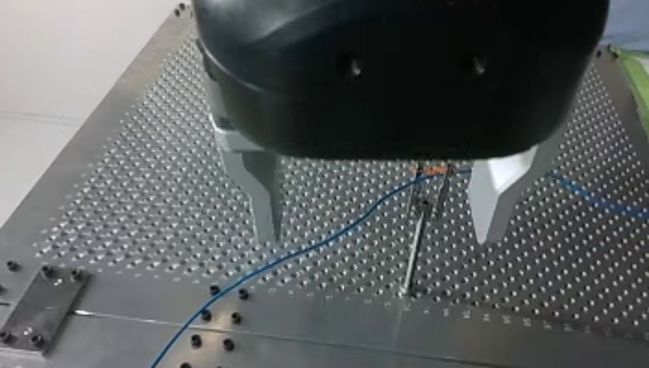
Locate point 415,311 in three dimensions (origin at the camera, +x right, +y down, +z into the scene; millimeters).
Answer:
(92, 129, 561)

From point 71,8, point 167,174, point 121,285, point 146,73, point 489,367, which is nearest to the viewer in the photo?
point 489,367

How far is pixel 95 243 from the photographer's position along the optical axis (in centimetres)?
61.8

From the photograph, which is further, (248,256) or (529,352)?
(248,256)

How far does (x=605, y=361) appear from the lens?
0.524m

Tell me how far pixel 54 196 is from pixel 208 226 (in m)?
0.191

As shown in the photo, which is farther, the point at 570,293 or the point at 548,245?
the point at 548,245

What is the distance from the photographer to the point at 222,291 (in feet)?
1.855

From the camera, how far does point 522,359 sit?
20.55 inches

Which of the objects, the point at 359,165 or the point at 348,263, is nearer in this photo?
the point at 348,263

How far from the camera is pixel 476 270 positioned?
0.606 metres

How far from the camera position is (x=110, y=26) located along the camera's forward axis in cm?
170.2

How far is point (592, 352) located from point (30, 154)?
1807 mm

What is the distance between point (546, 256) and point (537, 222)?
0.053m

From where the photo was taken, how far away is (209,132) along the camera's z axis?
786 millimetres

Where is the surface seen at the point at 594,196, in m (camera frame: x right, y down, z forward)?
(0.343, 0.016, 0.708)

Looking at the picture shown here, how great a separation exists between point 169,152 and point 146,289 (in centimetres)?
23.0

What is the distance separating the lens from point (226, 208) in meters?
0.669

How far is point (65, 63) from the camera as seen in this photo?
5.944 ft

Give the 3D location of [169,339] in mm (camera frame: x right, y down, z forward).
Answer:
(-146, 146, 527)

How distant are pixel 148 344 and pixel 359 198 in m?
0.296

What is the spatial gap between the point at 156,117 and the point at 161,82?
96 mm

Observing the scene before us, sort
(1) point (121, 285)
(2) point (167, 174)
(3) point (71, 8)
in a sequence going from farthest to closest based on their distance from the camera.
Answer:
(3) point (71, 8) > (2) point (167, 174) > (1) point (121, 285)
